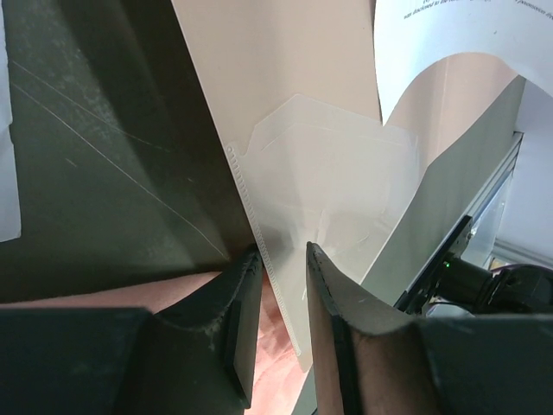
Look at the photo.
> How much distance separates the camera from the spot at x=53, y=277?
approx. 12.0 cm
> What's the depth of the spot at x=103, y=288 in this frame?
approx. 13.5 cm
> What's the range from the camera to the spot at x=219, y=397?
approx. 6.9 cm
> Less than 8.9 cm from the camera: is that where the spot at x=136, y=297 is? (Y/N)
N
> Need to know how much deeper the spot at x=268, y=153 is than the spot at x=63, y=132.
approx. 5.1 cm
> Work out how far the spot at x=317, y=303 is from the camera's viewpoint.
approx. 9.7 cm
> What distance is there between the spot at x=219, y=397 and the spot at x=268, y=153?
approx. 10.9 cm
